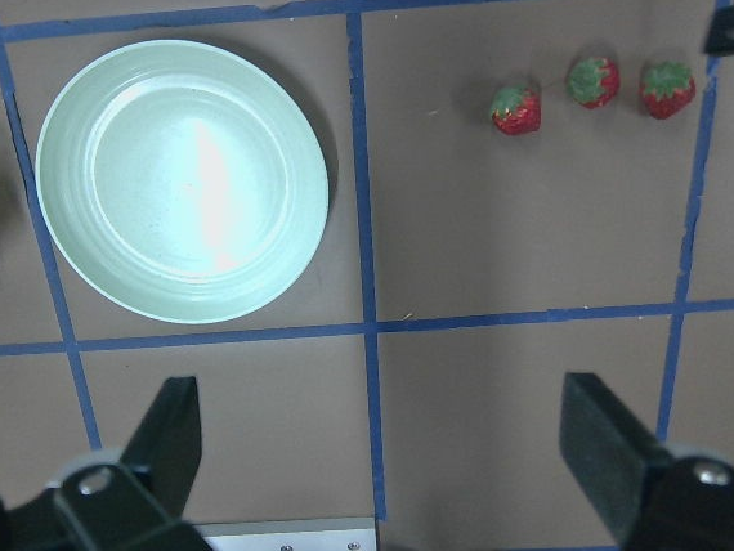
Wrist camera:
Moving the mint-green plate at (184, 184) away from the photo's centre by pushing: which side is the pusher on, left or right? Right.
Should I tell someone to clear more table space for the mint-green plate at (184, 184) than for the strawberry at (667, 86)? Yes.
